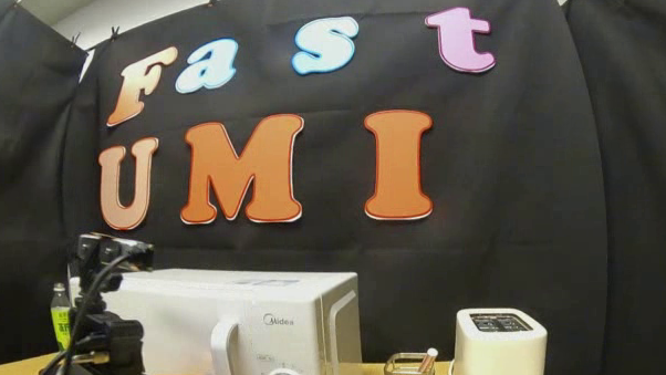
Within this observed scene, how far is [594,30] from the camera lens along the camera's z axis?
78.9 cm

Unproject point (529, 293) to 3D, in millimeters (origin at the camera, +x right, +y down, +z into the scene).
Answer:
(451, 275, 693)

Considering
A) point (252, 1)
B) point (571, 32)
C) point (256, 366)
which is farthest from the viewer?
point (252, 1)

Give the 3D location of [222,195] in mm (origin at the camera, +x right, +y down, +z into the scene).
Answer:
(-299, 15, 926)

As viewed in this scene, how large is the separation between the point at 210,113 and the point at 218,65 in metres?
0.188

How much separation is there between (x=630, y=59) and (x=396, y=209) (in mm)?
808

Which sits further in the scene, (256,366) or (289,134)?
(289,134)

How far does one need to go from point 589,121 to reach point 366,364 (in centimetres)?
91.2

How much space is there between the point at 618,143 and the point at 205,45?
1284 mm

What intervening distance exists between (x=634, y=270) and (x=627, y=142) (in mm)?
374

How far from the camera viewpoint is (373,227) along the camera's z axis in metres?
0.823

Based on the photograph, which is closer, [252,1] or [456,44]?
[456,44]

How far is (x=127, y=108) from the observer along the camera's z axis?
106.4 cm

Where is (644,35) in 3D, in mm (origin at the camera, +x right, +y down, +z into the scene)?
(770, -524, 585)

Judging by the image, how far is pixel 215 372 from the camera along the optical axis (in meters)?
0.331

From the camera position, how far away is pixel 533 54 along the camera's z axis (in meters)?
0.838

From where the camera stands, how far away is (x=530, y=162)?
76.8 cm

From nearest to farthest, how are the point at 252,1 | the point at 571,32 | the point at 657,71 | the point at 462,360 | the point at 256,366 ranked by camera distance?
1. the point at 256,366
2. the point at 462,360
3. the point at 657,71
4. the point at 571,32
5. the point at 252,1

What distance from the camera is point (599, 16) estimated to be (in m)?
0.762

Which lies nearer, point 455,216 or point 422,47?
point 455,216

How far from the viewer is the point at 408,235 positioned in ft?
2.624

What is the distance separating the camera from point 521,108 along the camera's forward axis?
2.645 ft

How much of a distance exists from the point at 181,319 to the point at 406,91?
0.776m
